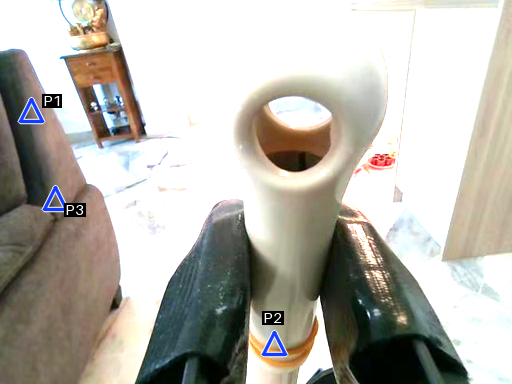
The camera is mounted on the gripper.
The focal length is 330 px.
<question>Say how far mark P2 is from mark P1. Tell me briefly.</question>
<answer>Just about 0.918 meters.</answer>
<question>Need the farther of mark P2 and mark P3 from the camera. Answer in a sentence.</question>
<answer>I think mark P3.</answer>
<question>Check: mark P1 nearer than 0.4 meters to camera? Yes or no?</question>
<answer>no</answer>
